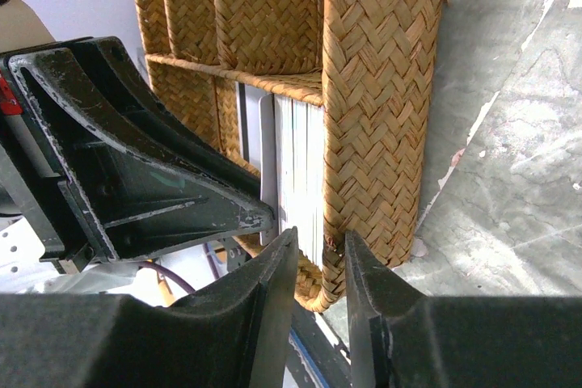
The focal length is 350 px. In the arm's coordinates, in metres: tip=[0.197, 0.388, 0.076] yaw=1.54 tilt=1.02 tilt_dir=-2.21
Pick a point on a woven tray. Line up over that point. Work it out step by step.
Woven tray: at (371, 86)
Where the gripper would land: (320, 236)
Gap right in the image ≈ 0.011 m
Gap up in the image ≈ 0.060 m
Image right, in the arm's axes = (cos(yaw), sin(yaw)) = (cos(1.54), sin(1.54)) = (0.031, 1.000)
Image up, in the arm's axes = (-sin(yaw), cos(yaw)) = (-1.000, 0.031)
Move = gap right × image right + gap up × image up = 0.011 × (0.031, 1.000) + 0.060 × (-1.000, 0.031) = (-0.060, 0.013) m
Goal = tip + move = (0.197, 0.388) + (-0.060, 0.013) = (0.137, 0.401) m
Length of the move = √((-0.060)² + 0.013²) = 0.061 m
Already lined up (within 0.02 m)? 0.061 ≥ 0.02, so no
